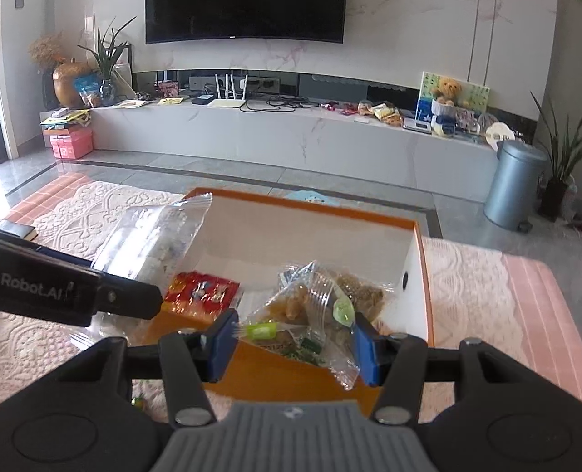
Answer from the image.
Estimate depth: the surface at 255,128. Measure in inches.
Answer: Approx. 68.6 in
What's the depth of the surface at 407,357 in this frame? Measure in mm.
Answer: Approx. 81 mm
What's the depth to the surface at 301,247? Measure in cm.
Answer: Approx. 45.1 cm
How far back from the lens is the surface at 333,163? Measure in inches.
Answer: Approx. 68.9 in
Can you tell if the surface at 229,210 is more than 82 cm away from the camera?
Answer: Nope
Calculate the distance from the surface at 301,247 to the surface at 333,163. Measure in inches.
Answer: Approx. 54.1 in
